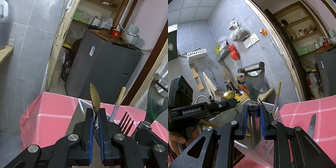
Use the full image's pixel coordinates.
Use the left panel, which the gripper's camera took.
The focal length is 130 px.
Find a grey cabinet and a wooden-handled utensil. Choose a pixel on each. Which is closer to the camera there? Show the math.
Grey cabinet: at (105, 65), depth: about 116.9 cm
Wooden-handled utensil: at (118, 103), depth: about 20.8 cm
Depths: 20.8 < 116.9
Closer to the camera: wooden-handled utensil
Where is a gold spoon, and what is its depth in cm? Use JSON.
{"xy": [94, 99], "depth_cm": 11.8}
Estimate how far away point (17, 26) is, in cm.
50.6
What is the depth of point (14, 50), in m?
0.56
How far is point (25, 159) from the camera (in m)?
0.06
